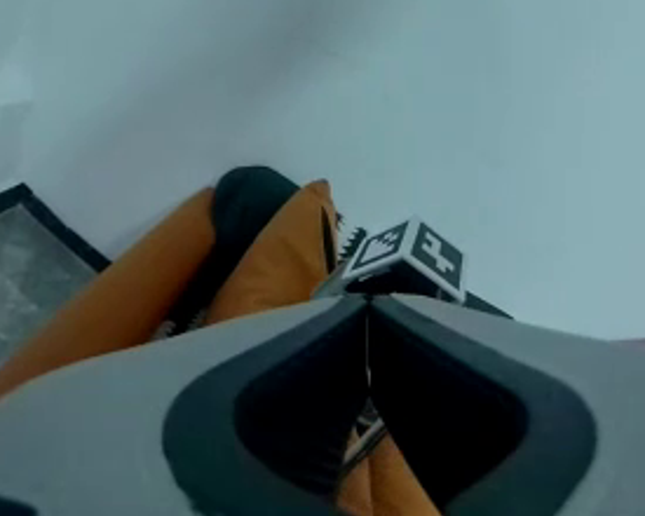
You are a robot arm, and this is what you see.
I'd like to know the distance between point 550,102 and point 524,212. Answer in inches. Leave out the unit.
10.2
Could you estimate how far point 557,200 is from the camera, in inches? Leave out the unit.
28.1
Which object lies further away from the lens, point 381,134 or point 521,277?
point 521,277
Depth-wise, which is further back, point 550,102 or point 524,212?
point 524,212
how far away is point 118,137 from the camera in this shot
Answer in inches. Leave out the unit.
31.0
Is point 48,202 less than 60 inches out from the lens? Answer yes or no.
Yes
